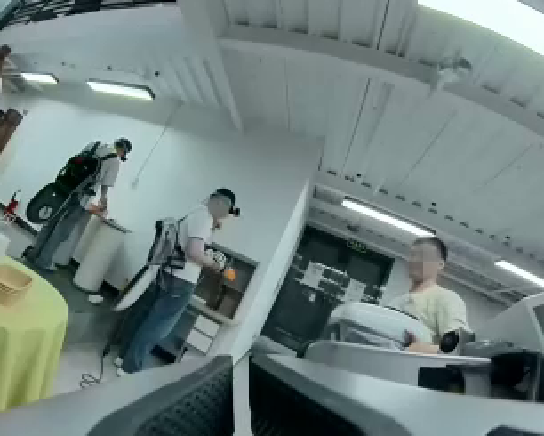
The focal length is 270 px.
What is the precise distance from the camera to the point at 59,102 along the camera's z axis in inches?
141.31

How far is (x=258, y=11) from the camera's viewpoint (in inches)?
67.47

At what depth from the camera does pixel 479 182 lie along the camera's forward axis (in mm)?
2399

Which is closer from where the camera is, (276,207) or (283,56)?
(283,56)

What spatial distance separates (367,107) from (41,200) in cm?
304.2

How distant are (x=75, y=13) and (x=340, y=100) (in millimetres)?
3882

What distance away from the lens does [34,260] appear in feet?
6.34

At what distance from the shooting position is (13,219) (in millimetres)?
2794

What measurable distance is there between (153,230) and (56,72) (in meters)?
3.65

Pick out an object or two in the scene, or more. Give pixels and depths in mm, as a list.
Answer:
- container (6, 285): 461 mm

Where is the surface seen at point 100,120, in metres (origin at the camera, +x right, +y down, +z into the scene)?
(-2.478, -1.470, 3.328)

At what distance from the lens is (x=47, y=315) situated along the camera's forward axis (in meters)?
0.57

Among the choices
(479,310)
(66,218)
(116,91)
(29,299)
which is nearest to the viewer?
(29,299)

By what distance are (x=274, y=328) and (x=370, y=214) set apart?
8.980 ft

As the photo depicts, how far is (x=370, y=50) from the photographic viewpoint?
1.67 meters

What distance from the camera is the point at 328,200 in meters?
3.98

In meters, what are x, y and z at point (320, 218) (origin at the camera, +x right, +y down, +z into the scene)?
(0.835, -0.002, 4.571)

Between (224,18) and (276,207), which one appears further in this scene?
(276,207)
